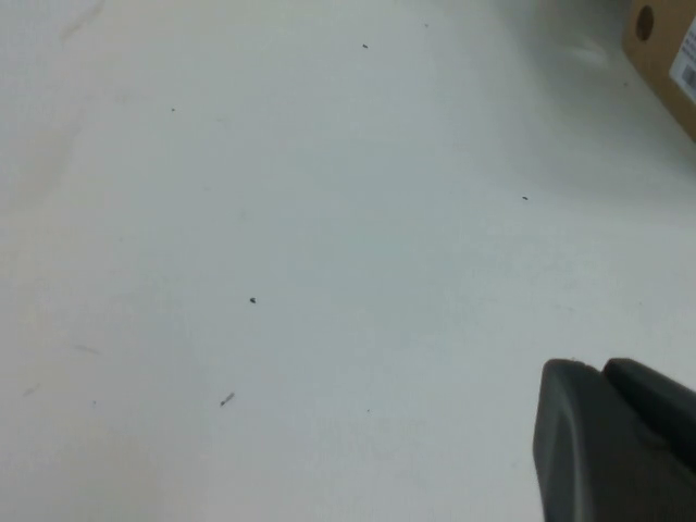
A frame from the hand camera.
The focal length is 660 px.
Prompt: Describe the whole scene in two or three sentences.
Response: A mostly empty, pale surface fills the view, with a few small dark specks and faint marks scattered over it. Part of a brown box with a round hole and a white label shows in the top right corner. Dark gripper fingers reach in from the bottom right.

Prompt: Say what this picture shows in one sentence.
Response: It shows a nearly bare whitish surface with small dark specks, the edge of a brown box at the top right and a dark gripper at the bottom right.

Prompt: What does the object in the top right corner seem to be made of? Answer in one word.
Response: Cardboard

Prompt: If you measured from the camera, would the surface at (556, 472) or the box at pixel (663, 54) be closer? Use a full sentence.
Response: Between the surface at (556, 472) and the box at pixel (663, 54), the one more in the foreground is the surface at (556, 472).

Prompt: Ranking the surface at (226, 377) and the surface at (23, 85) by distance from the camera, which comes out farther? Use a full sentence.
Response: Of the two, the surface at (226, 377) and the surface at (23, 85), the farther is the surface at (23, 85).

Prompt: is the camera less than 13 centimetres away from the surface at (35, 339)
Answer yes or no.
Response: No

